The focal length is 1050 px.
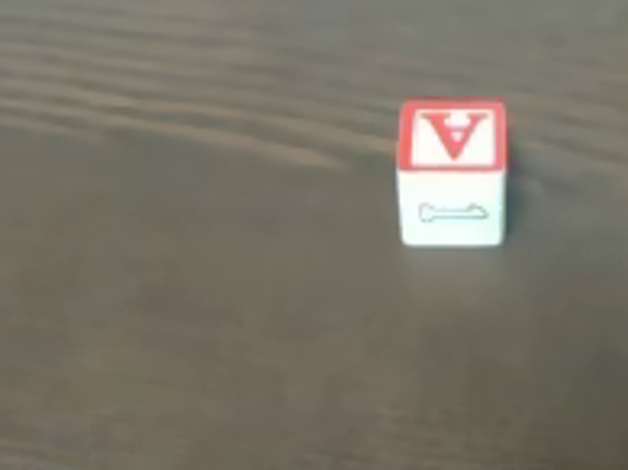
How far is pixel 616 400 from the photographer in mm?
264

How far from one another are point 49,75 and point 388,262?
0.477ft

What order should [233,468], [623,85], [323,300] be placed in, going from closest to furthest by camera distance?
[233,468] < [323,300] < [623,85]

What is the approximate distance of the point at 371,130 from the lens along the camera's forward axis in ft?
1.13

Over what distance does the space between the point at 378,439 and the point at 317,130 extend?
117mm

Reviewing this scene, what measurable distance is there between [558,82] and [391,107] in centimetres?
5.8

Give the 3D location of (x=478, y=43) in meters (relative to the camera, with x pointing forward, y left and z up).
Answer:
(0.371, -0.059, 0.069)

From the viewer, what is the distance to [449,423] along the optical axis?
26.7cm

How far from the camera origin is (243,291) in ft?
1.00

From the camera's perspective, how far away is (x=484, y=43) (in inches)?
14.61

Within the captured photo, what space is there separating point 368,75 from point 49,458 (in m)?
0.16

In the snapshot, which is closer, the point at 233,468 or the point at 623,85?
the point at 233,468

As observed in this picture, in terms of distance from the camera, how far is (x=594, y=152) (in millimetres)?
326

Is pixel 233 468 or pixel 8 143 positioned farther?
pixel 8 143

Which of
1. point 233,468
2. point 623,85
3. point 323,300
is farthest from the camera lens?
point 623,85

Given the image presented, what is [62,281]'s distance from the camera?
0.32 m

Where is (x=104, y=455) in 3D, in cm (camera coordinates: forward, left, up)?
(27.5, 4.8, -5.3)

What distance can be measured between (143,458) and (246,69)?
0.15m

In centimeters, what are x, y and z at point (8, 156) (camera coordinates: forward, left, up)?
(35.5, 9.2, 2.5)

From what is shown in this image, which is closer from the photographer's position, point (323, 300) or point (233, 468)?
point (233, 468)

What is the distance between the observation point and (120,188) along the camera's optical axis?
0.34 m

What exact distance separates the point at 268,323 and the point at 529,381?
0.239 ft

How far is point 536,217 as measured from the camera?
1.018 feet
